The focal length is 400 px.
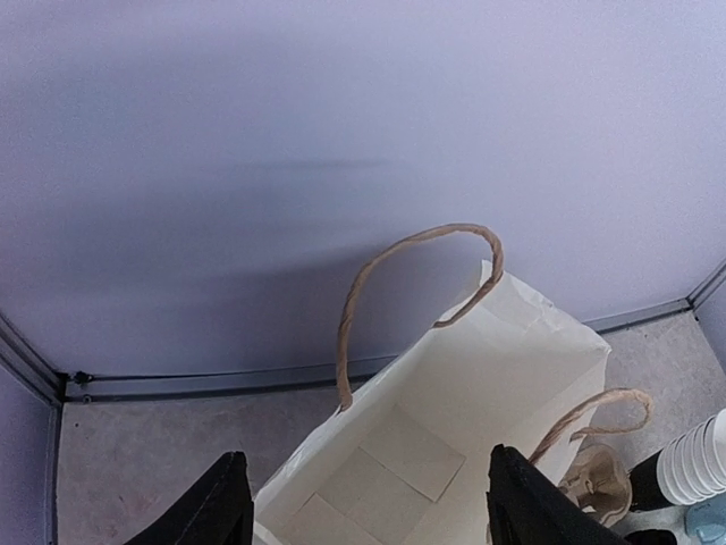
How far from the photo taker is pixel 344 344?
43.4 centimetres

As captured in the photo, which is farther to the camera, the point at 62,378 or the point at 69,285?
the point at 62,378

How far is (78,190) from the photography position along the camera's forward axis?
0.229 m

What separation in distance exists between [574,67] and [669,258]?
0.448m

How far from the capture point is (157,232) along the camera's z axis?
0.278 m

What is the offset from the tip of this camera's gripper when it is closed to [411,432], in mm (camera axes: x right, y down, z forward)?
(54, 136, 351)

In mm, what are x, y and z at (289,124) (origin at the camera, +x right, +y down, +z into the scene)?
(-47, -94, 238)

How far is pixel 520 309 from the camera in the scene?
0.844ft

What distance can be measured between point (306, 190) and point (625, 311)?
2.073 ft

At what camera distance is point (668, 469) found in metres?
0.318

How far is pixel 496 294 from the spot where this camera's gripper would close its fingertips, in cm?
19.6

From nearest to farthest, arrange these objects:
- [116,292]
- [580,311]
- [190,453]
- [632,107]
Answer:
[632,107]
[116,292]
[190,453]
[580,311]

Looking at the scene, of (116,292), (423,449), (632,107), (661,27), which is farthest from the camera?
(423,449)

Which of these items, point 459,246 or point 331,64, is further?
point 459,246

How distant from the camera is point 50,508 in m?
0.306

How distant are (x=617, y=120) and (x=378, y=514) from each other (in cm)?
45.2

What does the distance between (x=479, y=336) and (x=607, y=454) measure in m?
0.301

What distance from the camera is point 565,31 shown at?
214 mm

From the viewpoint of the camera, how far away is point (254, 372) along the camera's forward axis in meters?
0.469

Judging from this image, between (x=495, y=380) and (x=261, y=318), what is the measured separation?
0.231 m

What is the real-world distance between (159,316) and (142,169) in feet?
0.563

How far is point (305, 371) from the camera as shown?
0.481 m

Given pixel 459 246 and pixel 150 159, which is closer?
pixel 150 159

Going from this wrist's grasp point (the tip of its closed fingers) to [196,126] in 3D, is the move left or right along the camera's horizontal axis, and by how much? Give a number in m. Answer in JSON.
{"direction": "left", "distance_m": 0.105}

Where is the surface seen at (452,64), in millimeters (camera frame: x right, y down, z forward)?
(55, -132, 226)

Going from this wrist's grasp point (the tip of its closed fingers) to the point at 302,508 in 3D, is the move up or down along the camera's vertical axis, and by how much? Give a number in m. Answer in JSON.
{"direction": "down", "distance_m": 0.199}

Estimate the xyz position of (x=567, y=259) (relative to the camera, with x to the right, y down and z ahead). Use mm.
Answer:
(242, -16, 435)
